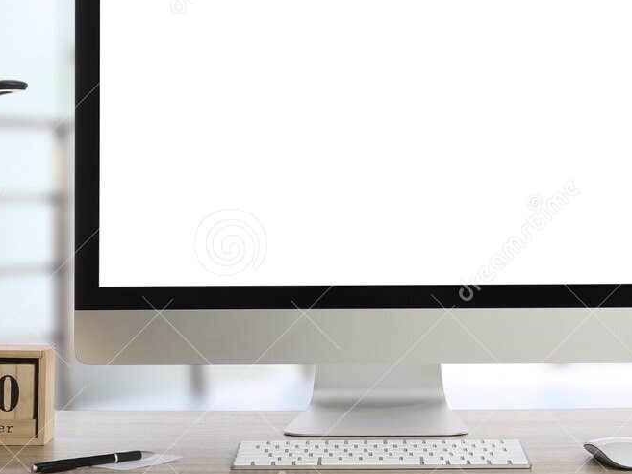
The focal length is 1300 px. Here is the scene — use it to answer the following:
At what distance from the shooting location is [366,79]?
1393 millimetres

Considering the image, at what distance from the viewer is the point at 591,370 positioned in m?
5.29

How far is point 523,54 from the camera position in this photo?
1.38 meters

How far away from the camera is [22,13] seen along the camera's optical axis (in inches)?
224

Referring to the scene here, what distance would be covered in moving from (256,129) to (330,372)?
0.28m

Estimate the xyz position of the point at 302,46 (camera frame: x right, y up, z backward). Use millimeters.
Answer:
(-15, 206, -1401)

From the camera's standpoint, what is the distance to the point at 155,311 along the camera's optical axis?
4.60ft

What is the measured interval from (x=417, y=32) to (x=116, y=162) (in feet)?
1.16

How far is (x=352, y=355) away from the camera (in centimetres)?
140

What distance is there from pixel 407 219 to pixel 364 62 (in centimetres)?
17

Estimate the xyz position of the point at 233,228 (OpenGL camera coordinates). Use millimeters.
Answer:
(-88, 10, -1402)

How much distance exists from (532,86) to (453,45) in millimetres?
95

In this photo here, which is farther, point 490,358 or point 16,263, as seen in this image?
point 16,263

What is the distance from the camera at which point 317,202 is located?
1396mm

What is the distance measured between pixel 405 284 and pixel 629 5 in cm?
39

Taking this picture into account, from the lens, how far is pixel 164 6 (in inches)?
55.4

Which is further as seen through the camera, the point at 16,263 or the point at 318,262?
the point at 16,263

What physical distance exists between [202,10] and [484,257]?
0.40 metres

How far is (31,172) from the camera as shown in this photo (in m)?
5.66

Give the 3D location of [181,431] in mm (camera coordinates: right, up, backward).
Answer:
(-149, -215, -1490)
